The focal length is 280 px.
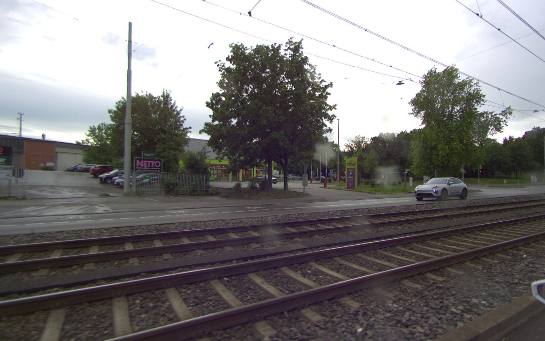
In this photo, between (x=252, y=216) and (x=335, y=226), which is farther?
(x=252, y=216)

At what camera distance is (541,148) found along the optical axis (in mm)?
67388

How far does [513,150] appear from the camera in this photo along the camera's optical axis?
211ft

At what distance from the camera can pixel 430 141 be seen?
3683 cm

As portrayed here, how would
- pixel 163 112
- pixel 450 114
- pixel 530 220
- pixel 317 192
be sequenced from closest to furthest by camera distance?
pixel 530 220 → pixel 317 192 → pixel 163 112 → pixel 450 114

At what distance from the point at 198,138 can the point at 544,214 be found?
48984 mm

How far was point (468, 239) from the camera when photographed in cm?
752

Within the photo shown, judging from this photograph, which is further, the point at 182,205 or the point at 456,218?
the point at 182,205

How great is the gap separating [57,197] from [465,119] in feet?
145

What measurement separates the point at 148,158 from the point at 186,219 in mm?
15117

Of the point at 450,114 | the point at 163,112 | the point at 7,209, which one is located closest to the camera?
the point at 7,209

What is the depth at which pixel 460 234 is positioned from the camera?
799 centimetres

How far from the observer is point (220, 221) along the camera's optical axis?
9057 mm

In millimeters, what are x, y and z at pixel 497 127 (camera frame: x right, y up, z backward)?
(29340, 5691, -36860)

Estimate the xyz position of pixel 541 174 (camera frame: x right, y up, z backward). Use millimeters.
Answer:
(64214, -477, -67239)

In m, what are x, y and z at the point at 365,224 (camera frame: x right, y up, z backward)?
(2.90, -1.58, -8.95)

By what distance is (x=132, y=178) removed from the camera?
21262mm

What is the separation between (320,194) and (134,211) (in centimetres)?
1474

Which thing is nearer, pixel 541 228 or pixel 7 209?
pixel 541 228

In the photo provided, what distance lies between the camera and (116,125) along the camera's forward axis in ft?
126

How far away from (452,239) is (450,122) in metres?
38.8

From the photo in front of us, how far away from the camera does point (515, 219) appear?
429 inches

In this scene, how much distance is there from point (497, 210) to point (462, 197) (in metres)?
4.90
